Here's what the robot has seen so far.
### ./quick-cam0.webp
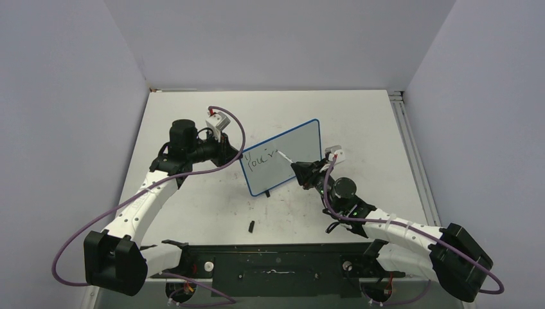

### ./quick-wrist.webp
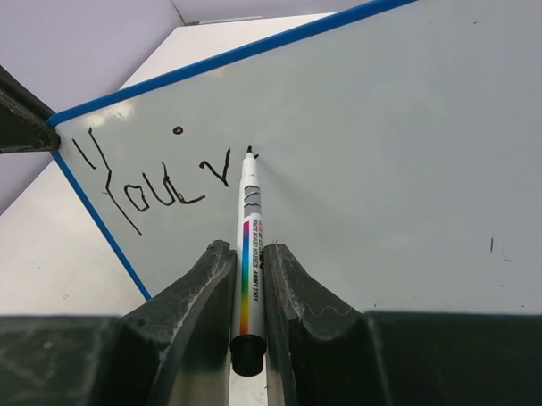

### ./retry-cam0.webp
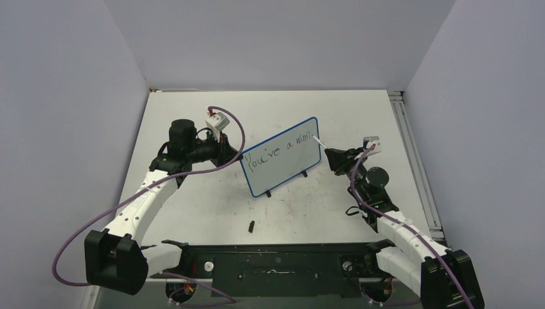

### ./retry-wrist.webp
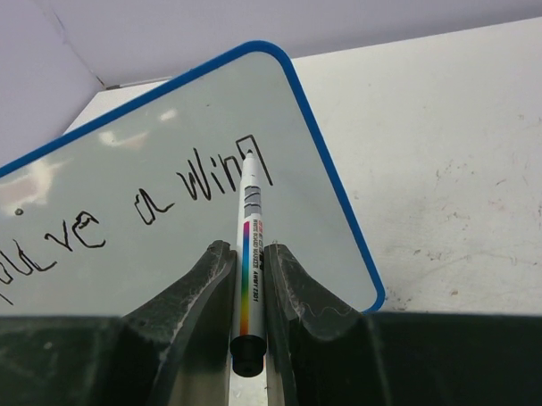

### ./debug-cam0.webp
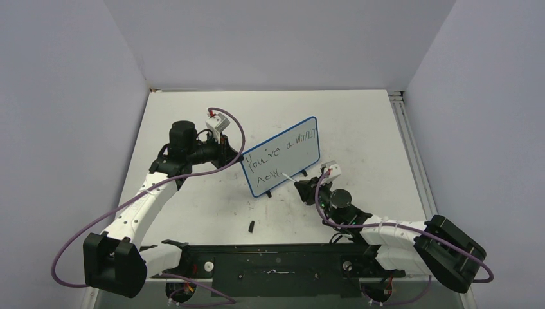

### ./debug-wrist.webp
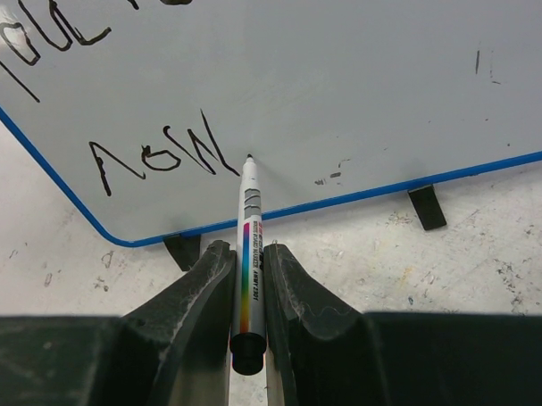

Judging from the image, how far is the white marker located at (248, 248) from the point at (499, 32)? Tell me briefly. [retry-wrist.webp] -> Roughly 49.7 centimetres.
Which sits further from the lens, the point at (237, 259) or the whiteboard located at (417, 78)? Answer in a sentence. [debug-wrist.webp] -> It's the whiteboard located at (417, 78).
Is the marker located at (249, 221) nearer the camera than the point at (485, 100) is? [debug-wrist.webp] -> Yes
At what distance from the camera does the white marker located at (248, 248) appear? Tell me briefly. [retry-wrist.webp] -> Approximately 13.9 centimetres.
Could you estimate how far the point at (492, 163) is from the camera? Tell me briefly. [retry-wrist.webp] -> 36.0 centimetres, roughly.
